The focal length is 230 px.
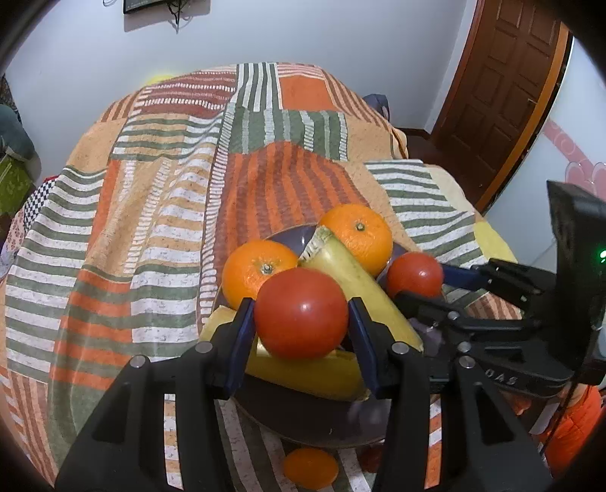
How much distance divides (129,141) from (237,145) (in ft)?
0.591

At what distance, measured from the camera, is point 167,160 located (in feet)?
0.915

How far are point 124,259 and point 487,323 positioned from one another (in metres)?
0.307

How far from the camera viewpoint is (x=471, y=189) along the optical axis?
1496 millimetres

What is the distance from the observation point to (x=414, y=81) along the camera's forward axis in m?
1.331

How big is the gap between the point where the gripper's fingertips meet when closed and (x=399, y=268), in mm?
79

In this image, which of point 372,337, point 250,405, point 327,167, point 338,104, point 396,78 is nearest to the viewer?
point 372,337

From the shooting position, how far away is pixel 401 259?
0.549 ft

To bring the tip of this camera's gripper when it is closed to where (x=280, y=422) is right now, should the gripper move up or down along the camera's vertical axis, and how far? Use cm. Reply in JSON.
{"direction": "down", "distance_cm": 8.1}

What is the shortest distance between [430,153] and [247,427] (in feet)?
7.087

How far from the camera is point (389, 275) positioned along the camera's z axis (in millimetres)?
168

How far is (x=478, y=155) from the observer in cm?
139.5

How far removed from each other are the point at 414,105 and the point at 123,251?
6.976 ft

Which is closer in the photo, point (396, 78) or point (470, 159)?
point (396, 78)

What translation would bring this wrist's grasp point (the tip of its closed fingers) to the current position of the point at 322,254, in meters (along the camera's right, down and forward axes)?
(0.011, -0.028, 0.009)

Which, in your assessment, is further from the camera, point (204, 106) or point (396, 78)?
point (396, 78)

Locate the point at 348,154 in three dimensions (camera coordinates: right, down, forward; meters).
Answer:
(0.076, -0.152, 0.370)

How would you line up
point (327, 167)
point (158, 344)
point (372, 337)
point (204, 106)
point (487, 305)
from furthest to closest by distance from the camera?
point (204, 106) → point (327, 167) → point (487, 305) → point (158, 344) → point (372, 337)

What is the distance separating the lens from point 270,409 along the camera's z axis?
12.4 centimetres

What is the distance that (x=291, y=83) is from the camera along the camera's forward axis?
43.3 cm

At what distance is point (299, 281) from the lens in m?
0.104

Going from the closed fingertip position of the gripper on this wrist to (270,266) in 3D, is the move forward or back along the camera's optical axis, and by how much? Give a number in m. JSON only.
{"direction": "forward", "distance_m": 0.023}

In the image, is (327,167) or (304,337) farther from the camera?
(327,167)

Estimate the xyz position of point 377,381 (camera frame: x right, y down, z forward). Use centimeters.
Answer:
(2.4, 4.5, 6.3)

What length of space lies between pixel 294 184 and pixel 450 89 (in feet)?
6.866

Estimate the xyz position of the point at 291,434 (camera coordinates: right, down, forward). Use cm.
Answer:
(-0.8, 12.2, 11.1)

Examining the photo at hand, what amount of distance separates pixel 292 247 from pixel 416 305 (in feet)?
0.372
